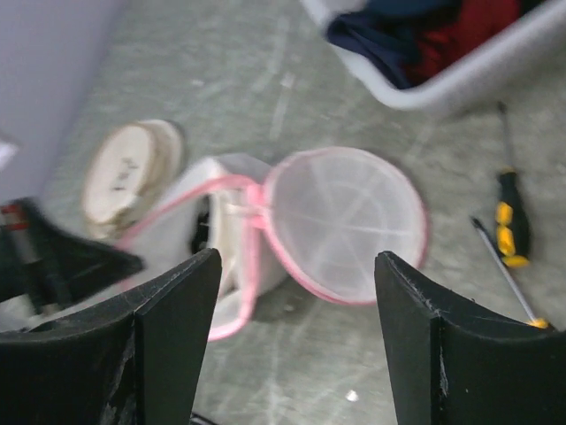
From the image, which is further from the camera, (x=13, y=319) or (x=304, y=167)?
(x=13, y=319)

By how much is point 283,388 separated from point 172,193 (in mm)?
221

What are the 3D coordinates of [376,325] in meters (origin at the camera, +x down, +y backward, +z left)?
(0.105, -0.351, -0.087)

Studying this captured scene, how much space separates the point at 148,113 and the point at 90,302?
381 mm

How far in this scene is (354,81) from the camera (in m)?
0.45

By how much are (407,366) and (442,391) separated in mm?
26

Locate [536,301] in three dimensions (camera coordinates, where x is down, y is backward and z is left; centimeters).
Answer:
(7.1, -28.9, -20.2)

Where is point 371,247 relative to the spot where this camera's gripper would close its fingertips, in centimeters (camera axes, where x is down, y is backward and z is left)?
(1.5, -21.2, -7.9)

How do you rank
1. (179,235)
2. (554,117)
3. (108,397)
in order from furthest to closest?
(179,235) → (554,117) → (108,397)

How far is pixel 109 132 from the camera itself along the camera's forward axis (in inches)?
27.68

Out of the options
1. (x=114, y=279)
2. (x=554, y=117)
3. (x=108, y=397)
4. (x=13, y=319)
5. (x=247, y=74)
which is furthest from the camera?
(x=13, y=319)

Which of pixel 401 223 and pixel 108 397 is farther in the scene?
pixel 401 223

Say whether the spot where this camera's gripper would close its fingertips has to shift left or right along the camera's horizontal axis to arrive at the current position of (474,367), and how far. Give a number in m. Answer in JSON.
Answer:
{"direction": "right", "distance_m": 0.023}

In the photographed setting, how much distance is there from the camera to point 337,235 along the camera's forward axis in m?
0.36

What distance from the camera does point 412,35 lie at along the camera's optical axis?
0.34m

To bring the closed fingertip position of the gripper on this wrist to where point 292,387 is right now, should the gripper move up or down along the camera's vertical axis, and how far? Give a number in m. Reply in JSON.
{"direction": "down", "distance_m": 0.153}

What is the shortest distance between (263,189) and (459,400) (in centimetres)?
29.3

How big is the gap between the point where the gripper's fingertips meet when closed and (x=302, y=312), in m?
0.26

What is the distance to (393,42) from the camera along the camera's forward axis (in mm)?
321

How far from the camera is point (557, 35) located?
299mm

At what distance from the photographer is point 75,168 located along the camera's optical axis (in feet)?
2.38

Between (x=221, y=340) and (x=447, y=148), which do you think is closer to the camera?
(x=447, y=148)

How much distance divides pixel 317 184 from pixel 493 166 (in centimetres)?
16.6

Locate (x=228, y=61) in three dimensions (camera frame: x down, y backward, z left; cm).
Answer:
(-22.9, -58.9, 8.2)

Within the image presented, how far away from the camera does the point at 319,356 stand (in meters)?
0.37

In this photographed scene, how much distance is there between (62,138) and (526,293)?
0.83 m

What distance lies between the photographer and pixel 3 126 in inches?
28.13
